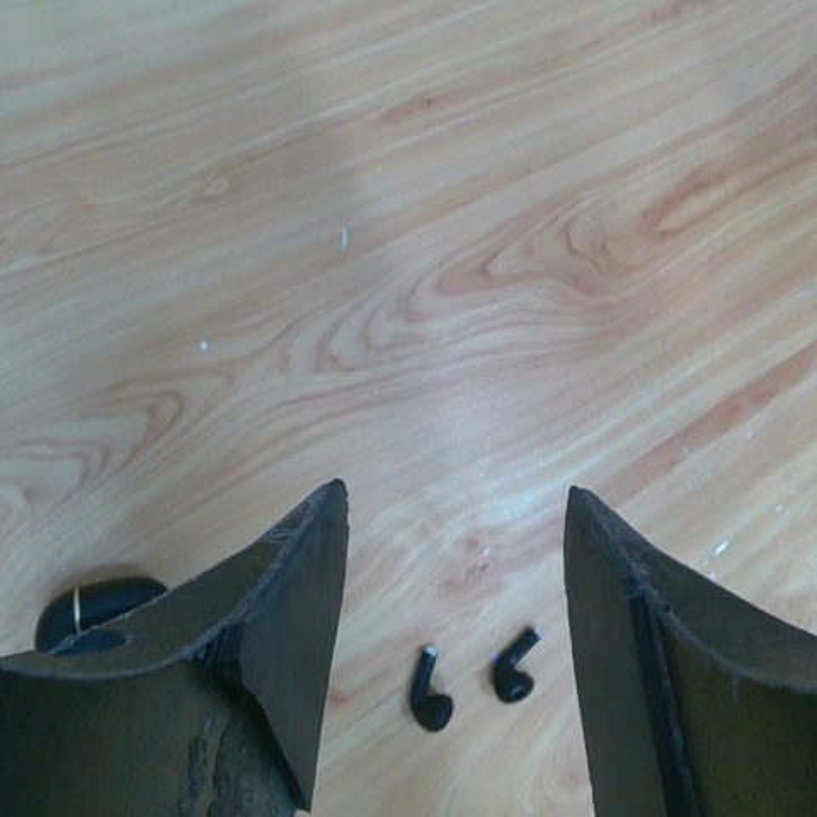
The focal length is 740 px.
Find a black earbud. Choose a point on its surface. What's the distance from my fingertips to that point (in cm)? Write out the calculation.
Where the fingertips would meet: at (455, 501), depth ≈ 14.9 cm
Black earbud: at (511, 681), depth ≈ 29.7 cm
Ahead = object depth - fingertip depth = 29.7 - 14.9 = 14.8 cm
Right of the fingertips ≈ 2.1 cm
Down from the fingertips ≈ 9.0 cm
Distance = sqrt(ahead^2 + right^2 + down^2) = sqrt(14.8^2 + 2.1^2 + 9.0^2) = 17.4 cm
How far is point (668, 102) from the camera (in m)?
0.32
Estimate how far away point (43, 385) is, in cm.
24.1
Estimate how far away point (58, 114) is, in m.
0.24
